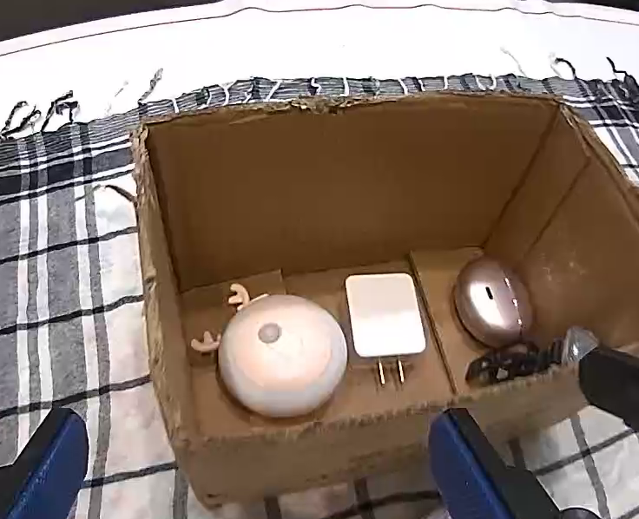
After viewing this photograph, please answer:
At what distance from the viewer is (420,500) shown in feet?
0.940

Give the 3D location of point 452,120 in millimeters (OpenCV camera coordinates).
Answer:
(70, -72, 265)

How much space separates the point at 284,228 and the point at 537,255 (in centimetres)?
16.2

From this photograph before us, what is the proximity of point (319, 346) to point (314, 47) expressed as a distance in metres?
0.354

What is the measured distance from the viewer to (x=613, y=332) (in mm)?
260

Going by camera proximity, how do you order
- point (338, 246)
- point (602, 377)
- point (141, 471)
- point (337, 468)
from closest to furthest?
point (602, 377)
point (337, 468)
point (141, 471)
point (338, 246)

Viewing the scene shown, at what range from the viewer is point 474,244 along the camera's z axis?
37.6 centimetres

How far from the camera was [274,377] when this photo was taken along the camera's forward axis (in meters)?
0.273

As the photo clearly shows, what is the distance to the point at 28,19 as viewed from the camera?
0.504m

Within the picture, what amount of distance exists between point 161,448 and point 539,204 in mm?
270

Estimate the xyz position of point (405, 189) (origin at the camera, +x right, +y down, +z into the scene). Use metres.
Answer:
(0.050, -0.040, 0.305)

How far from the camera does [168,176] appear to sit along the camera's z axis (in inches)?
9.81

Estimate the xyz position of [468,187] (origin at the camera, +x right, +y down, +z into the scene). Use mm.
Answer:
(92, -44, 318)

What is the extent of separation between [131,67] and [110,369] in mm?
313

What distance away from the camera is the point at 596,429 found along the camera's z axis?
32.1cm

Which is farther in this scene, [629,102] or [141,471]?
[629,102]

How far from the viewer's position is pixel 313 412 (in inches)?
11.83

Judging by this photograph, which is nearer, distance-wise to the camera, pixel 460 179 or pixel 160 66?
pixel 460 179

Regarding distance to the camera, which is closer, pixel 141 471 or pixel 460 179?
pixel 141 471

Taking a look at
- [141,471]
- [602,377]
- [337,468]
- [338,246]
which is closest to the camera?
[602,377]

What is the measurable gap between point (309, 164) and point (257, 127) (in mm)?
39

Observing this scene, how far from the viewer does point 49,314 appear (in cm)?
32.2

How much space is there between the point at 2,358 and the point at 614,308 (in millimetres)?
371
